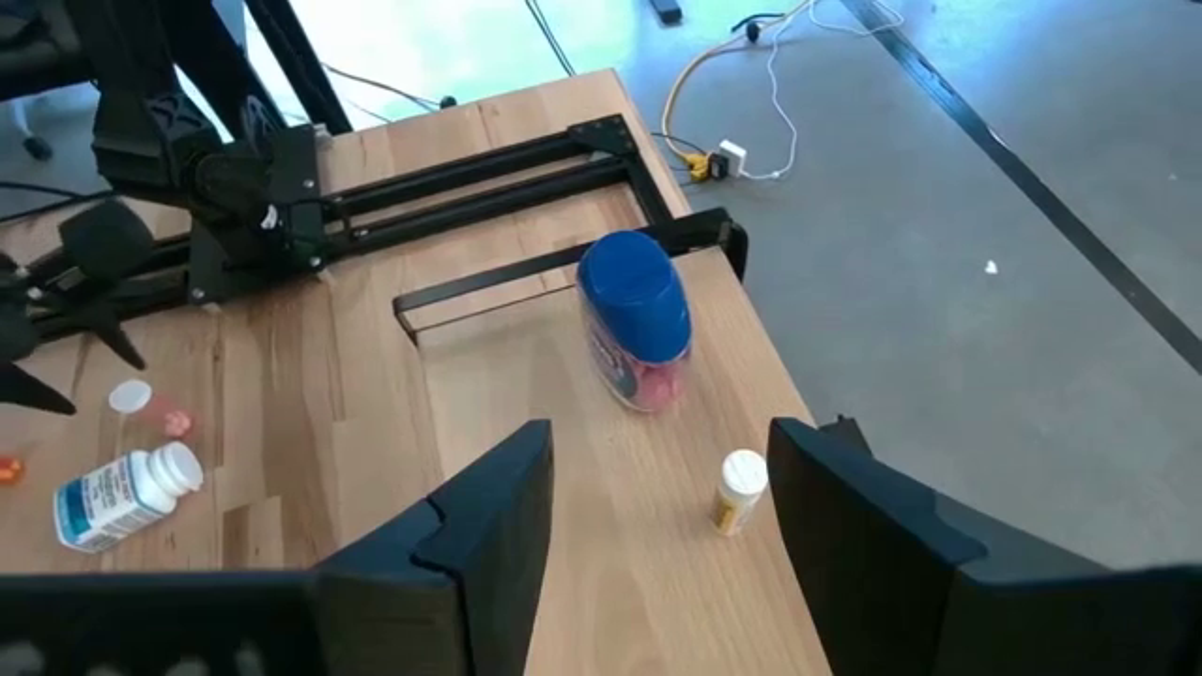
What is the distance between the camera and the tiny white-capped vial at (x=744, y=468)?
Approx. 23.6 centimeters
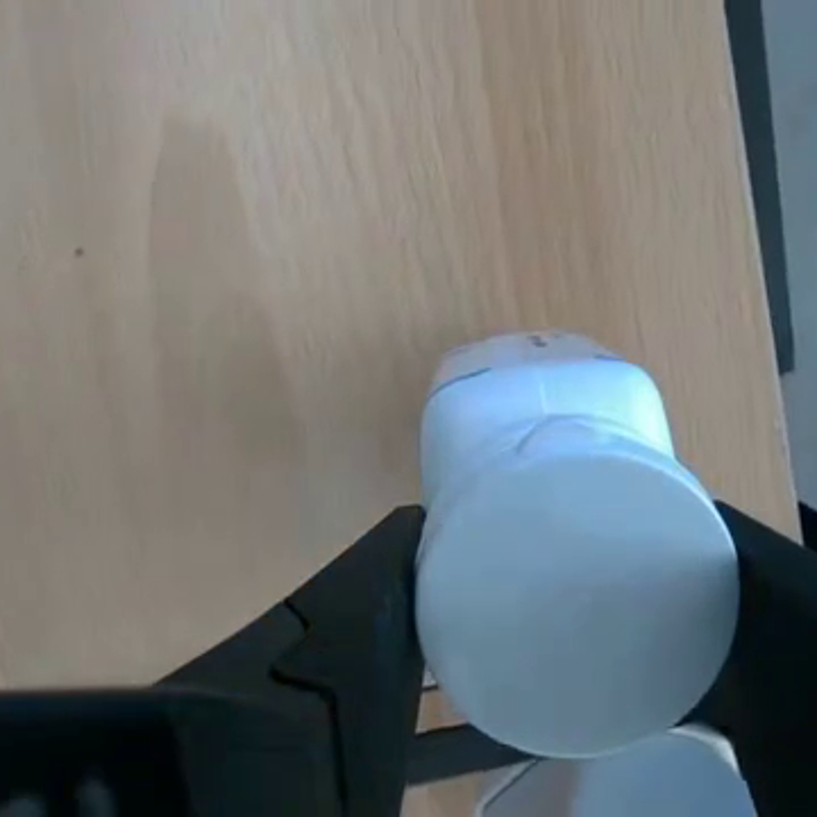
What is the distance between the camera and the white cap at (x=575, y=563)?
Approx. 8.3 centimeters
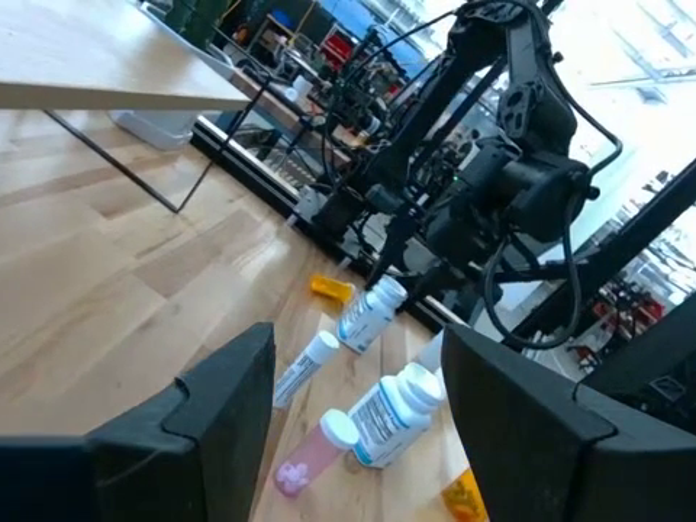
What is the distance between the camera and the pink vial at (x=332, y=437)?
Approx. 28.6 centimeters
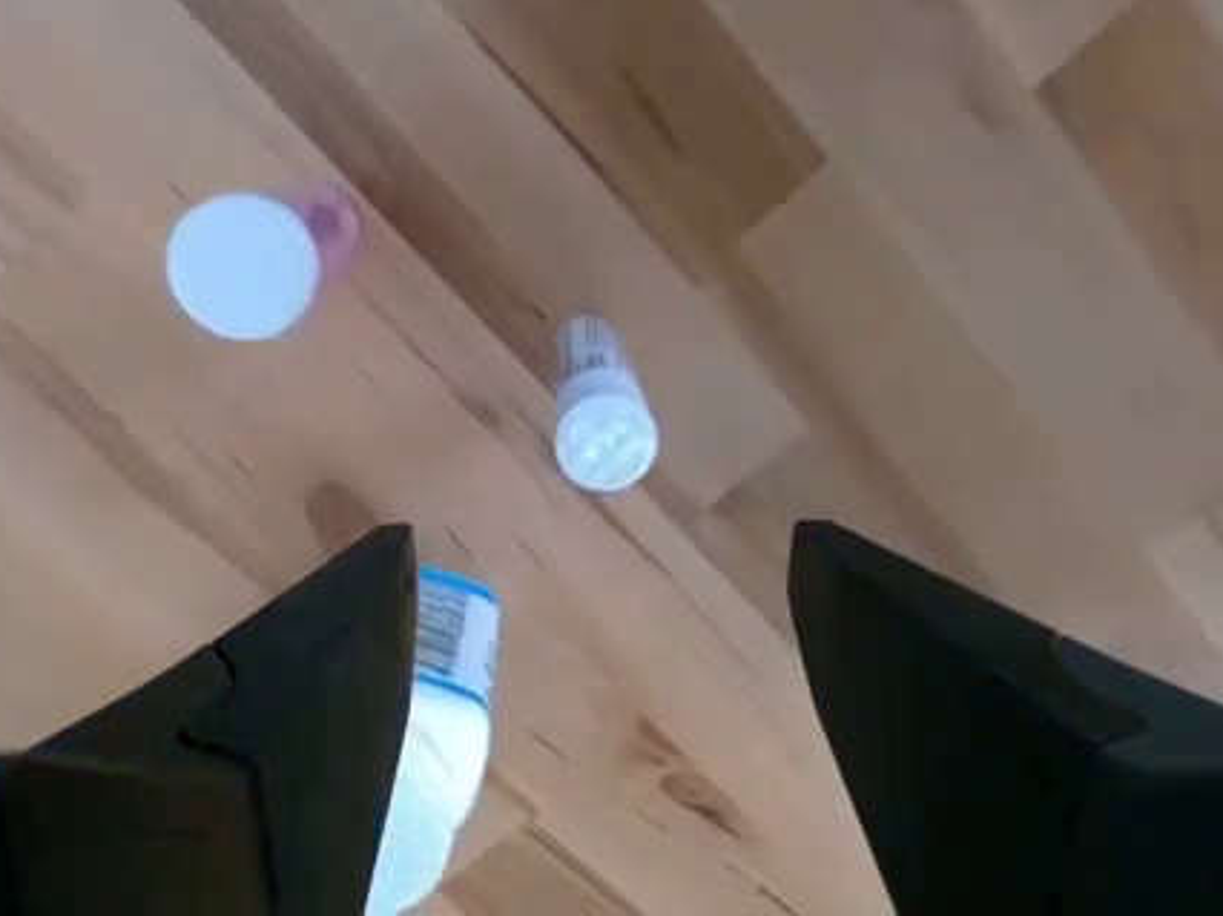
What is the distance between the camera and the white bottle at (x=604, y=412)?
Approx. 16.2 centimeters
